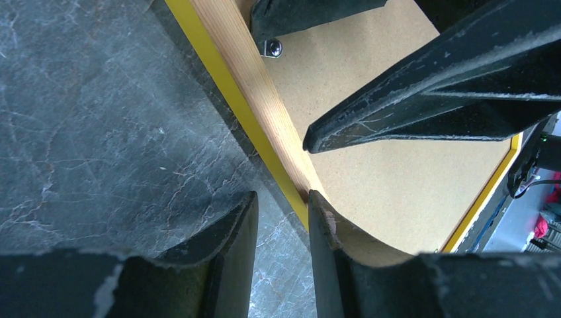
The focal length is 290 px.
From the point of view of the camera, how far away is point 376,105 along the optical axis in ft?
0.257

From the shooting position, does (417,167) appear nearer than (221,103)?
No

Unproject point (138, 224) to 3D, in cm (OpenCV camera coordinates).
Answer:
(-6.1, 2.7, 11.9)

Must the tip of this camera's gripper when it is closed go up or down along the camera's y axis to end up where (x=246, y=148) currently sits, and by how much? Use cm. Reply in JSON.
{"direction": "up", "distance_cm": 2.4}

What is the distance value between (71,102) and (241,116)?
60 mm

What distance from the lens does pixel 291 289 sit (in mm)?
197

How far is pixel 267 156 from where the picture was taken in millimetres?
136

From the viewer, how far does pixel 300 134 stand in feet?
0.503

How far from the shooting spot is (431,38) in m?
0.208

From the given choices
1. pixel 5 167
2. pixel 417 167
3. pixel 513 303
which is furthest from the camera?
pixel 417 167

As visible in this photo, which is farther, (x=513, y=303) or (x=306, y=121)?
(x=306, y=121)

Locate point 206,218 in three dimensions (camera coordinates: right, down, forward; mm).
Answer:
(-38, 29, 138)

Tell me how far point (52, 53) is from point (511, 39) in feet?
0.407

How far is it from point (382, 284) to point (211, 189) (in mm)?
103

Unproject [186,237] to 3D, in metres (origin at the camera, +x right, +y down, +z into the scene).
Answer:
(-0.046, 0.037, 0.135)

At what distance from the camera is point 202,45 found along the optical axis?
0.342 ft

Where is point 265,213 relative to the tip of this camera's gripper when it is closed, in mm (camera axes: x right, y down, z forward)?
(-9, 12, 12)

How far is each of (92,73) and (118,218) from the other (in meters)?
0.055

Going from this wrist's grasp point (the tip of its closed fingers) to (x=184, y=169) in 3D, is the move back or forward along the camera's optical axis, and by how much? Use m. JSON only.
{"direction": "back", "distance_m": 0.025}

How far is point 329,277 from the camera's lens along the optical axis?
0.078 meters

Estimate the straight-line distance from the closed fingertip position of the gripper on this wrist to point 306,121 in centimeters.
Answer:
4.2

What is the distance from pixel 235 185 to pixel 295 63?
0.067 metres

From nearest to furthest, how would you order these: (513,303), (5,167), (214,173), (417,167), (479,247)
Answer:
(513,303) < (5,167) < (214,173) < (417,167) < (479,247)

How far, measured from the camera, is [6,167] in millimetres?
88

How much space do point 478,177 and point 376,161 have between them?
9.13 inches

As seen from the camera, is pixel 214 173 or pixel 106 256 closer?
pixel 106 256

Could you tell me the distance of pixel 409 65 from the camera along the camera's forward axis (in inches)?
2.89
